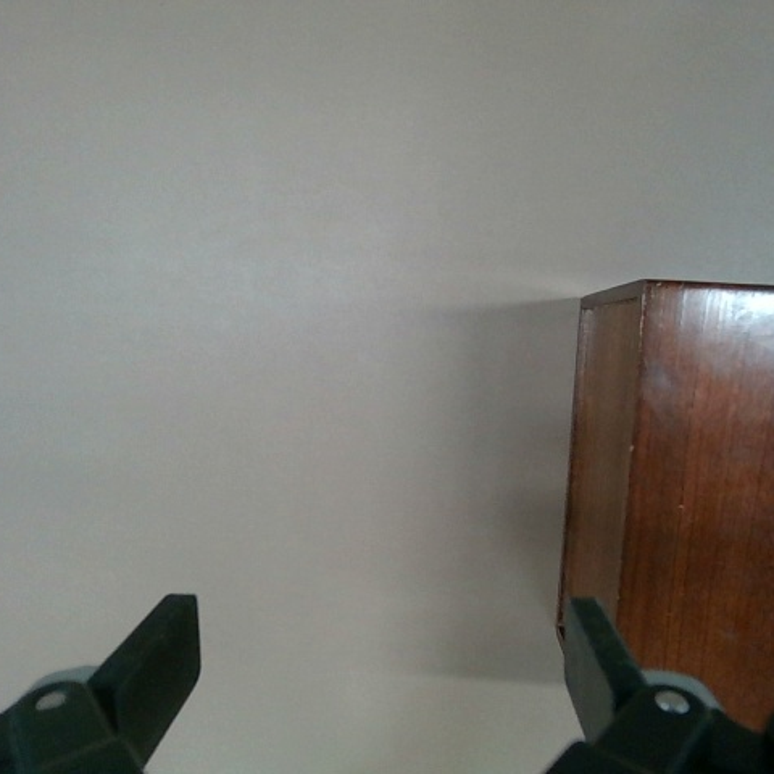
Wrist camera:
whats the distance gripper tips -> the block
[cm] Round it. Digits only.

34

